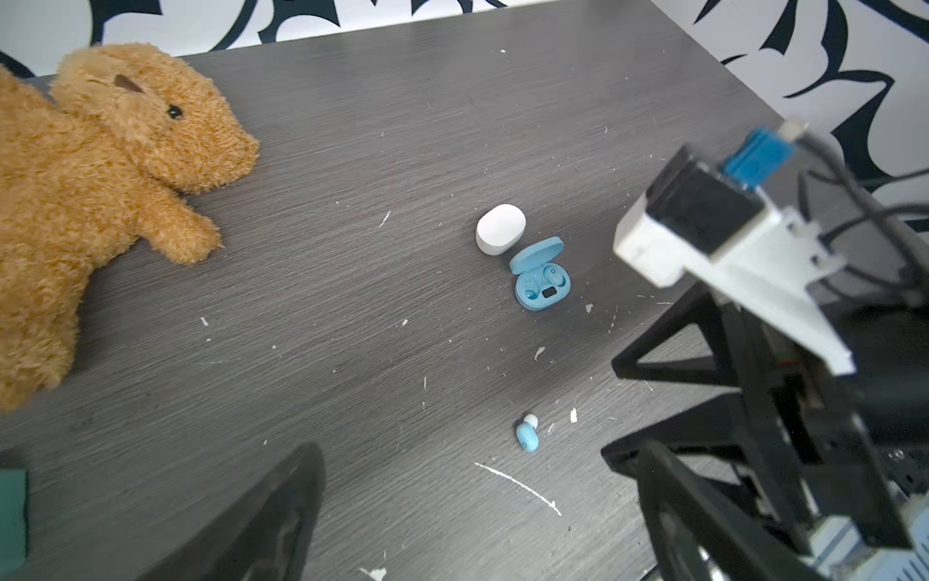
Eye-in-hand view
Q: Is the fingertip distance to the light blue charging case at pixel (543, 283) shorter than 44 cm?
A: yes
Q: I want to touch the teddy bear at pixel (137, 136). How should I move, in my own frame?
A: 28.3 cm to the left, 6.4 cm up and 23.7 cm forward
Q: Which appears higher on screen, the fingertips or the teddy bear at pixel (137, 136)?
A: the teddy bear at pixel (137, 136)
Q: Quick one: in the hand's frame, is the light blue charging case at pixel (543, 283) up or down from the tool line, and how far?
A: 6.8 cm down
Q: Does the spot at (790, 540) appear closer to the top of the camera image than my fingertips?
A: no
